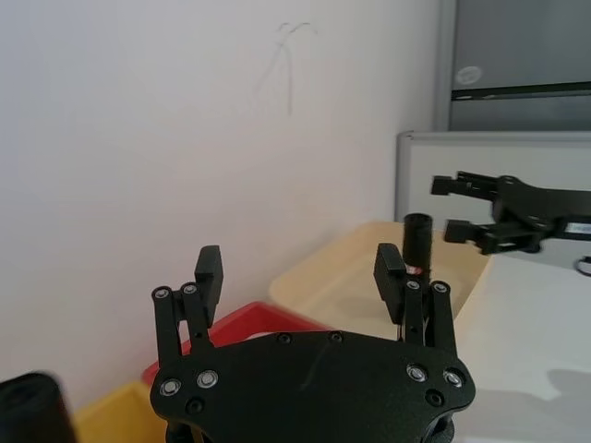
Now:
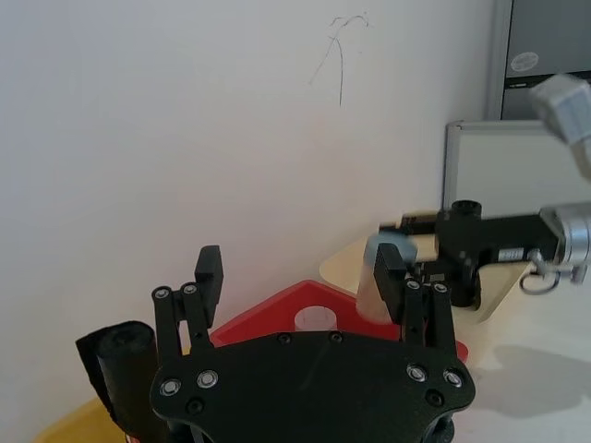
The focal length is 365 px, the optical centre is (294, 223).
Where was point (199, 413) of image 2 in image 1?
on the gripper
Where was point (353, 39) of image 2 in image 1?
[301, 46]
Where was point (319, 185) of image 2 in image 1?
[268, 199]
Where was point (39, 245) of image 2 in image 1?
out of view
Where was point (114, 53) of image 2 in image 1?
out of view
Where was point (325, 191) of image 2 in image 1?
[275, 206]
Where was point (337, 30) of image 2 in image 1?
[284, 36]
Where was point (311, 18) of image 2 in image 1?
[256, 22]
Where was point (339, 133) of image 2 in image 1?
[288, 144]
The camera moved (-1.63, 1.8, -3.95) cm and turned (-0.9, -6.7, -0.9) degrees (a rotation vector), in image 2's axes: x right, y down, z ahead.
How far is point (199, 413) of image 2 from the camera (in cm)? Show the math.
Same point in image 1: it moves with the camera, so can't triangulate
Depth ≈ 10.3 cm
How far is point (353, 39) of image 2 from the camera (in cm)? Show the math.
Same point in image 1: (301, 46)
Lens distortion: small
With the camera's turn undone = (301, 46) rotated by (0.9, 6.7, 0.9) degrees = (347, 38)
Disparity in x = 347 - 353 = -6 px, too small to triangulate
Depth ≈ 61.8 cm
